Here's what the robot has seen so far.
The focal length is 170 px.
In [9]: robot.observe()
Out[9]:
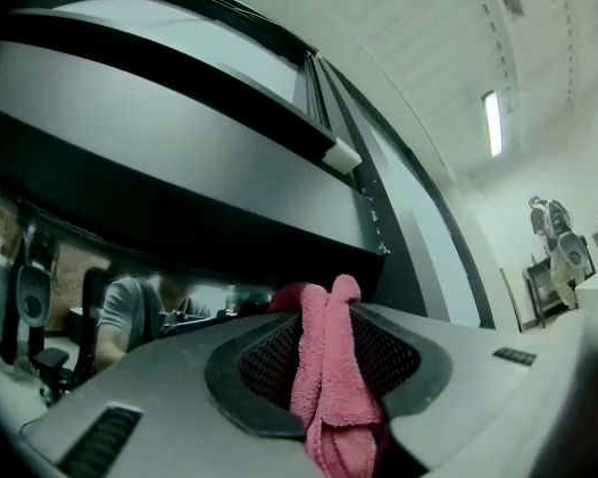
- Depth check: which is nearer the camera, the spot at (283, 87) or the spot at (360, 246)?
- The spot at (360, 246)
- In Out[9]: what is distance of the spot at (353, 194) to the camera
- 14.2 cm
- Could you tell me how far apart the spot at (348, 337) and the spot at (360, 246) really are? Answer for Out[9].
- 6.3 cm
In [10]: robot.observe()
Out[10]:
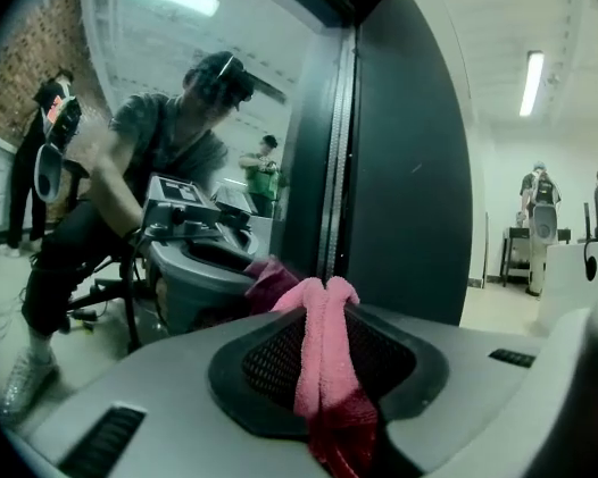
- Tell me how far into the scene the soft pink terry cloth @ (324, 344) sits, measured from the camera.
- 8.3 cm
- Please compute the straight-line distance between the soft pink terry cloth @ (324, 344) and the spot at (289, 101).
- 324.9 cm
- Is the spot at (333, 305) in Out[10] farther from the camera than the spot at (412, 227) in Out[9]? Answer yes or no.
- No
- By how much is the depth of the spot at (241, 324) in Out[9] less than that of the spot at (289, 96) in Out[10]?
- 216.5 cm
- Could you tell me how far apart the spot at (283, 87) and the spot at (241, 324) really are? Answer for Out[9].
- 46.9 cm
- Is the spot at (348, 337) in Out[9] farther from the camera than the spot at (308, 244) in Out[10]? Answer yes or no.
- No
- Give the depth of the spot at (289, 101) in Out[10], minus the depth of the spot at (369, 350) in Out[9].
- 226.7 cm
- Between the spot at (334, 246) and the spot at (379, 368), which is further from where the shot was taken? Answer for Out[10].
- The spot at (334, 246)
